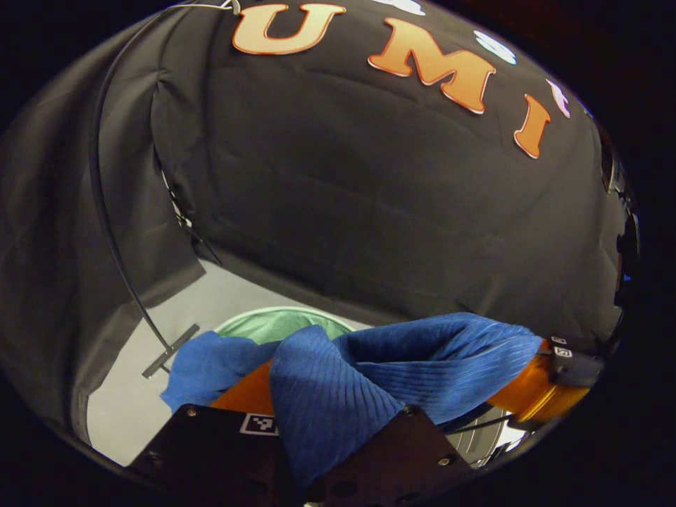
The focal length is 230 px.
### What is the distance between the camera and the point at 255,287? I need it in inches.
approximately 34.6in

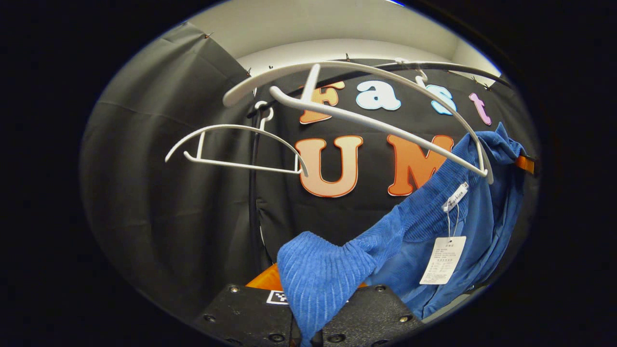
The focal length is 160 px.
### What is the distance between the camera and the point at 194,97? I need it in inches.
approximately 16.2in

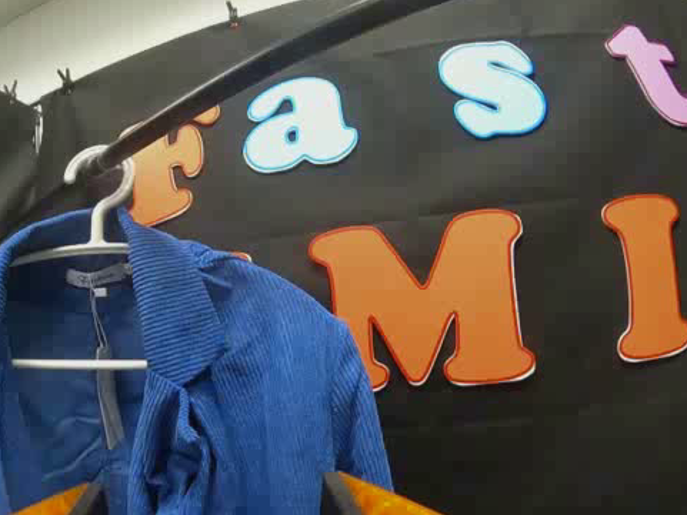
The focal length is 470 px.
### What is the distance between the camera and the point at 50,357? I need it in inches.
approximately 12.6in

